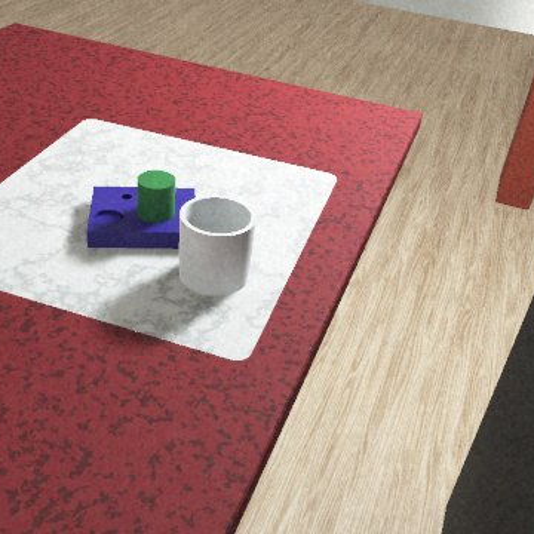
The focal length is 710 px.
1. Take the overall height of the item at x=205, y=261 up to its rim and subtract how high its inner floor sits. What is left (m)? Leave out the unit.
0.07
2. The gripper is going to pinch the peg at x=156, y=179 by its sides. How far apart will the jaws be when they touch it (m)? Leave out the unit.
0.04
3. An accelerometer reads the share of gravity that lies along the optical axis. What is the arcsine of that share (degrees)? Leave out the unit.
36
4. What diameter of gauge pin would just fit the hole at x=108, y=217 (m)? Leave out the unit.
0.03
